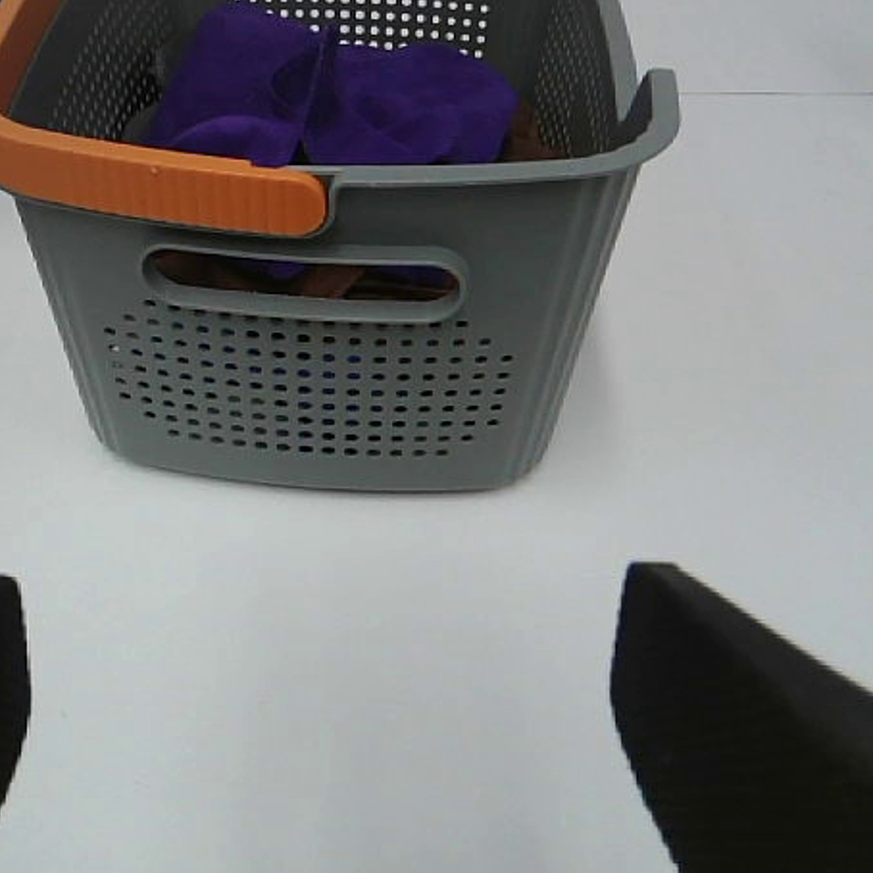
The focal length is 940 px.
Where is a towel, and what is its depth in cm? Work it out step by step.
Pixel: (341, 93)
Edges: (173, 69), (510, 129)
Span in the image = sqrt((510 - 173)**2 + (129 - 69)**2) = 342 px
True span ~ 19.7 cm
Depth = focal length * true span / span in the image = 940 * 19.7 / 342 = 54.1 cm
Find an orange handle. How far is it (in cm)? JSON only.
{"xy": [137, 168], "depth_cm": 32.1}
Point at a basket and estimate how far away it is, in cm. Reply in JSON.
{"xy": [322, 381], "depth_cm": 40.1}
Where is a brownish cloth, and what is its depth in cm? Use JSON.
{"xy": [322, 277], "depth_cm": 38.1}
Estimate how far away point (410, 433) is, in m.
0.42
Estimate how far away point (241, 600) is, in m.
0.42
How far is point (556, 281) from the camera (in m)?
0.36
